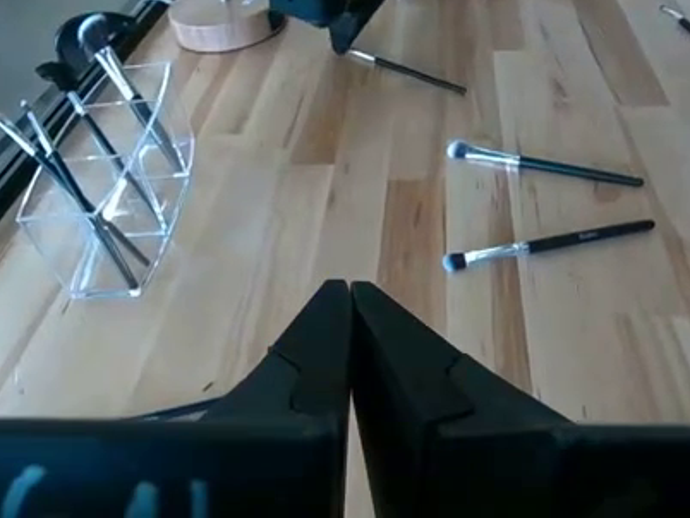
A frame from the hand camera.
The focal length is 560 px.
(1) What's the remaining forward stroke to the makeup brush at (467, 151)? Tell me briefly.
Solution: About 32.8 centimetres.
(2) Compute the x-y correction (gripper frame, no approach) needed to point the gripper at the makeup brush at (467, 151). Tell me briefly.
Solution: Shift 11.4 centimetres right and 4.6 centimetres down.
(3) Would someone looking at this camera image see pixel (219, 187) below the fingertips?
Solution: No.
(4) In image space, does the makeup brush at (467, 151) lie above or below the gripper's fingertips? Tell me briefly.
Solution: The makeup brush at (467, 151) appears above the gripper's fingertips in the photo.
